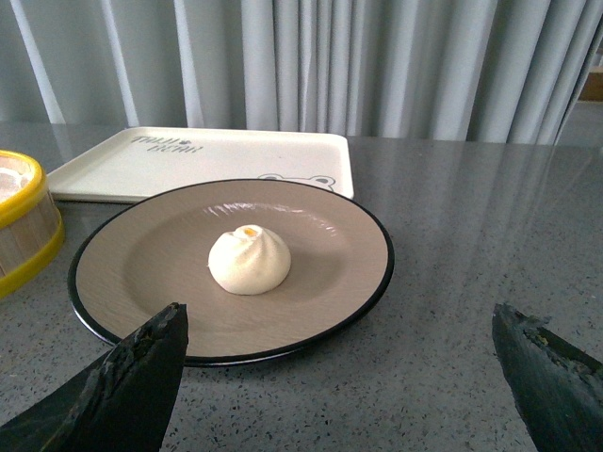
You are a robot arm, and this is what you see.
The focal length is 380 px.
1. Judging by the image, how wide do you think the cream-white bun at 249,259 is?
2.3 in
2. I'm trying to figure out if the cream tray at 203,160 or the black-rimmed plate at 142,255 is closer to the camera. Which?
the black-rimmed plate
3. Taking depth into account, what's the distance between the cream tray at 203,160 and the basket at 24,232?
11.4 in
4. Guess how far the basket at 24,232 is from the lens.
11.9 in
